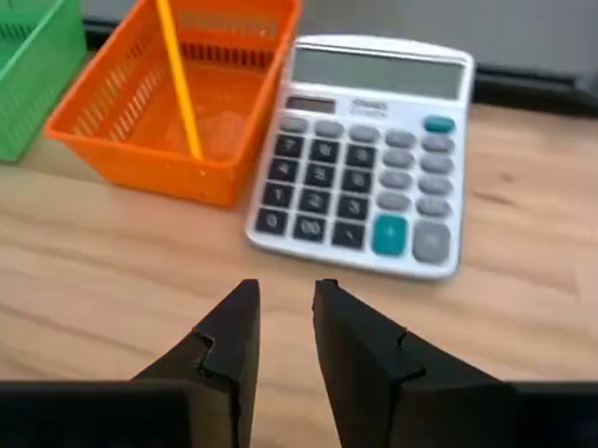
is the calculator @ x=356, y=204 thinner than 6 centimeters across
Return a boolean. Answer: false
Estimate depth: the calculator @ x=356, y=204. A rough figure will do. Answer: 23 centimeters
